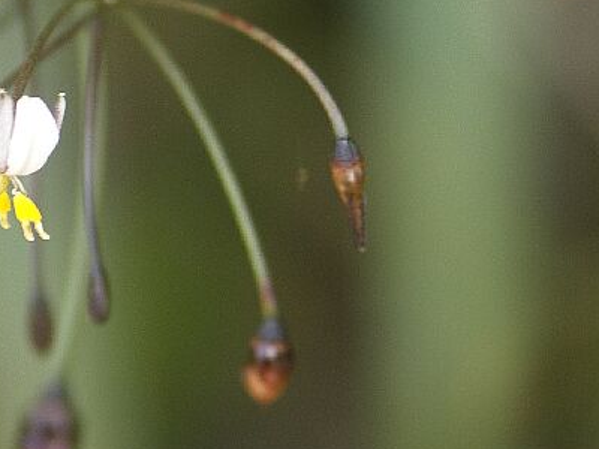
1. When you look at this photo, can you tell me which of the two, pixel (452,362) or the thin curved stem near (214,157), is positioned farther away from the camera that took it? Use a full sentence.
Seen from the camera, of pixel (452,362) and the thin curved stem near (214,157) the further one is pixel (452,362).
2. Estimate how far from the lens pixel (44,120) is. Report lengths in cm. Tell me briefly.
Looking through the camera, pixel (44,120) is about 13.8 centimetres away.
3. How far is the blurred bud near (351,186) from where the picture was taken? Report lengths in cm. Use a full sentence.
In this image, the depth of the blurred bud near (351,186) is roughly 13.8 centimetres.
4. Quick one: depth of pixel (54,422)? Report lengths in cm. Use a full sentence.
By my estimate, pixel (54,422) is 15.1 centimetres from the camera.
